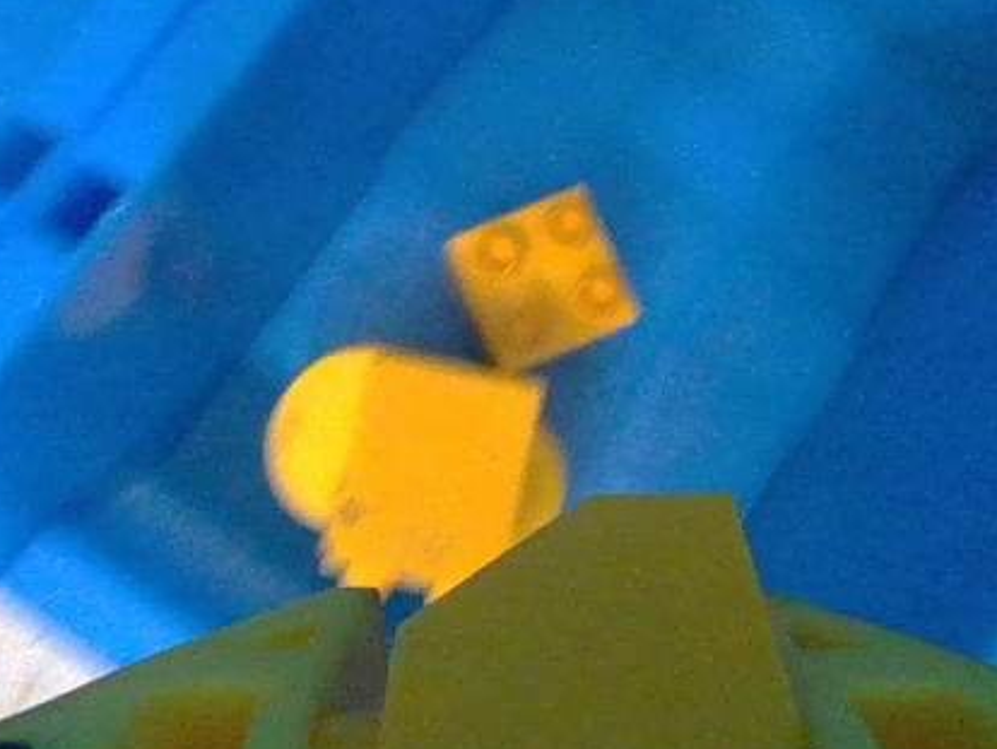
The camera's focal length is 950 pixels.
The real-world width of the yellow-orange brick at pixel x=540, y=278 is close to 0.034 m.
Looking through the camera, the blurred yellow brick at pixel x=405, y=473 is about 0.167 m away.
